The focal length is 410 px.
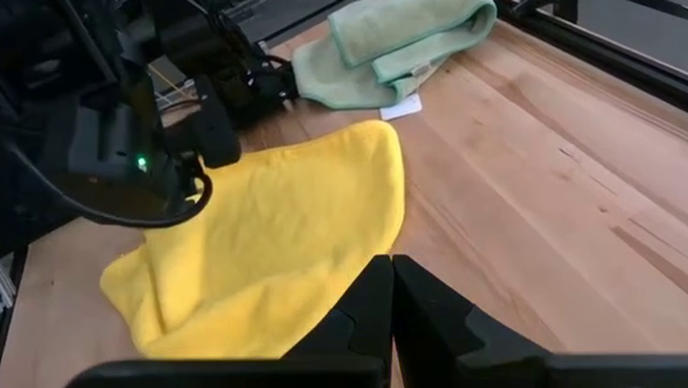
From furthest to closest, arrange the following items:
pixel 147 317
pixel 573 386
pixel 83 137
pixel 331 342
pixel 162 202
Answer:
pixel 147 317 > pixel 162 202 > pixel 83 137 > pixel 331 342 > pixel 573 386

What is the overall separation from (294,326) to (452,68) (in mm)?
370

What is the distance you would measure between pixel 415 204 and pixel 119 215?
0.835ft

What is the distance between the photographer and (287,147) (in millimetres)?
513

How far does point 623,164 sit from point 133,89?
39.5cm

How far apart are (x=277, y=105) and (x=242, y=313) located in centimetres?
31.5

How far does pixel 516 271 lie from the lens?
1.073ft

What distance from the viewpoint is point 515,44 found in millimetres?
517

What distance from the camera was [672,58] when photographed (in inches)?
59.48

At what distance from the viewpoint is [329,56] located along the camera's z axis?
57.7 centimetres

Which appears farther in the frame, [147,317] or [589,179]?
[147,317]

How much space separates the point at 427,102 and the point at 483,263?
23.1cm

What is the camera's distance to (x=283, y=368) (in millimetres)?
35

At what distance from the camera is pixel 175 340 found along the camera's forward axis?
376 millimetres

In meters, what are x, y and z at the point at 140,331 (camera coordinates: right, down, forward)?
(-0.198, 0.134, 0.404)

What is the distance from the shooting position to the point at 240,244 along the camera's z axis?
0.45 m

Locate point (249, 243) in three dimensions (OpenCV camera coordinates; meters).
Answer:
(-0.101, 0.053, 0.443)

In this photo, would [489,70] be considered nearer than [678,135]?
No

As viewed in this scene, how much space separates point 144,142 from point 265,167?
233 millimetres

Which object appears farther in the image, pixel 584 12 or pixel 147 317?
pixel 584 12

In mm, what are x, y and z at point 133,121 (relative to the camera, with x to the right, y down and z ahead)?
(-133, -45, 265)

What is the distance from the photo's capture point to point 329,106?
0.55 meters

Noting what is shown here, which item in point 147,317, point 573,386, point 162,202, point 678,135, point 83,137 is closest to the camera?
point 573,386
